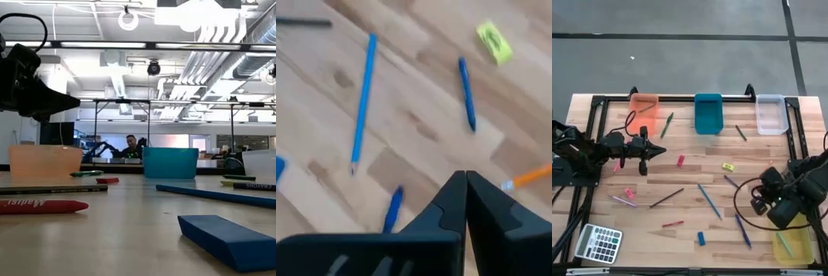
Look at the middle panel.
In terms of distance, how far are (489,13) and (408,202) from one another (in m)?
0.240

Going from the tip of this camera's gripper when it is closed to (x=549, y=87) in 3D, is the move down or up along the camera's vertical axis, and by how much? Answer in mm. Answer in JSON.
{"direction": "up", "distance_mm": 75}

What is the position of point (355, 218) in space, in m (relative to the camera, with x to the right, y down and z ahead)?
(-0.066, 0.093, 0.295)

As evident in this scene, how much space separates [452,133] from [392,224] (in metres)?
0.122

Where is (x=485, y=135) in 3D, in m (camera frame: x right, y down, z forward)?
(0.079, -0.003, 0.268)

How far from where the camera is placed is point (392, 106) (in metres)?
0.302

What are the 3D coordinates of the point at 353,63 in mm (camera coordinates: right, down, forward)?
(-75, -94, 325)

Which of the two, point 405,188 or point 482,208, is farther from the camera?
point 405,188

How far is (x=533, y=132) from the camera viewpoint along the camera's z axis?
0.254 metres

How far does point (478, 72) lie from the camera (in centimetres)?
27.9

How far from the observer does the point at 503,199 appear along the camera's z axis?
7.4 centimetres

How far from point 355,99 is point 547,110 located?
8.85 inches

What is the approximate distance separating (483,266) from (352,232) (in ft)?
0.809

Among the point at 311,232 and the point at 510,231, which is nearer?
the point at 510,231

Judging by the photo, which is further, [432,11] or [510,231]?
[432,11]

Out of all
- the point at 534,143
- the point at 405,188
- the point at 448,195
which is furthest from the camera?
the point at 405,188

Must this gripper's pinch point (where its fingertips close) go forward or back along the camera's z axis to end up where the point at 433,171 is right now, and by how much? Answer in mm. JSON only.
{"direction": "forward", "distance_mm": 171}

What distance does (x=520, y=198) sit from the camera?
249 millimetres

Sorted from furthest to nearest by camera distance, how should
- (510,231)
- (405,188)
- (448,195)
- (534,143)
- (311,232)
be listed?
(311,232) → (405,188) → (534,143) → (448,195) → (510,231)

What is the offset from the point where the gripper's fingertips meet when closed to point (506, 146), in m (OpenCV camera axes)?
(0.077, -0.009, 0.153)

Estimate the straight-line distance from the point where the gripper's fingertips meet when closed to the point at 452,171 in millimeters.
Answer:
168

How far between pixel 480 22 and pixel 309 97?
23.3cm

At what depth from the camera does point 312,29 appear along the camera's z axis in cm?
34.9

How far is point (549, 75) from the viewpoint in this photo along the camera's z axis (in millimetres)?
257

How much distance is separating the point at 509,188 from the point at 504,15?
199 millimetres

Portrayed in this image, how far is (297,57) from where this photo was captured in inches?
13.71

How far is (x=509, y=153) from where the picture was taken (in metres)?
0.258
